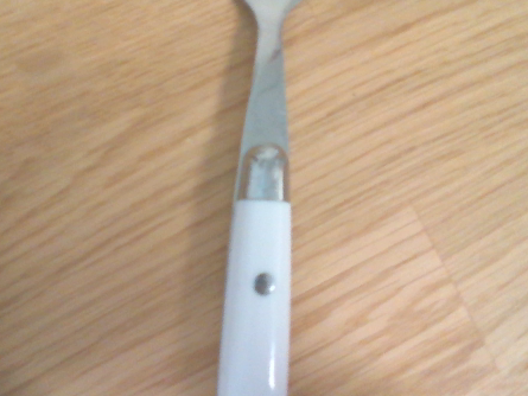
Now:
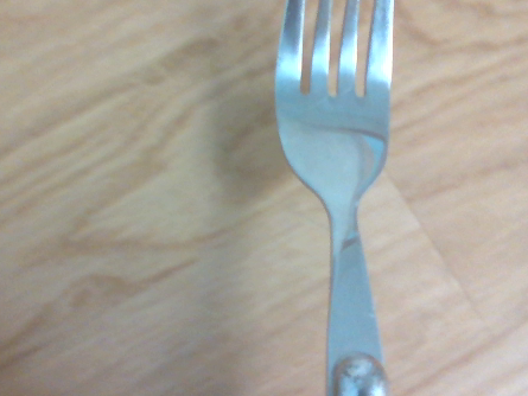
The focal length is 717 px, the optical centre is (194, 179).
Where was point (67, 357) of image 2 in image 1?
out of view
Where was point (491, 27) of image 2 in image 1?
out of view
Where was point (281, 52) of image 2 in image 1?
out of view
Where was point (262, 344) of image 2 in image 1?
[89, 20]
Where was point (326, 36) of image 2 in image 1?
out of view
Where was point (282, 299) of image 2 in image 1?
out of view
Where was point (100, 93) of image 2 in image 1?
out of view
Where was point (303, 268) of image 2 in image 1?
out of view
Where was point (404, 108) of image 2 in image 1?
out of view
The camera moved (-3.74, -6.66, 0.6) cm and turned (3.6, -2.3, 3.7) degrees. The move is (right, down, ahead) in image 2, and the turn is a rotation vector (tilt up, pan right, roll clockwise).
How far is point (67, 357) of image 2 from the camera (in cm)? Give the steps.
Same point in image 1: out of view, so can't triangulate
Estimated depth ≈ 17.2 cm
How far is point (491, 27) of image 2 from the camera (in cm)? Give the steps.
Same point in image 1: out of view, so can't triangulate
Estimated depth ≈ 19.4 cm
